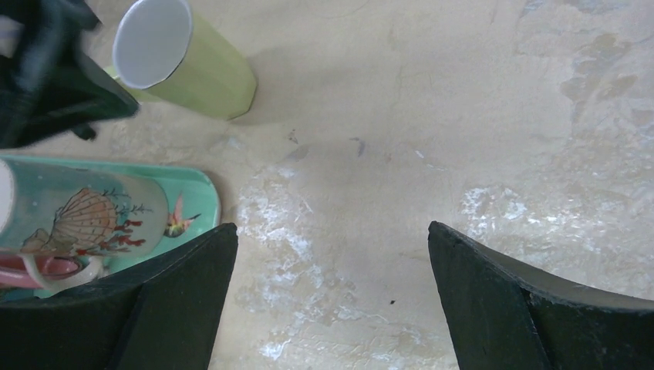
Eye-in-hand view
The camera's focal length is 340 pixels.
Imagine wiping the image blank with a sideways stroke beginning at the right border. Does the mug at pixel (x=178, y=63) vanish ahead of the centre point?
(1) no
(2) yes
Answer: (1) no
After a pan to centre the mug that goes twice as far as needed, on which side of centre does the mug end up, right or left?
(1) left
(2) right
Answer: (2) right
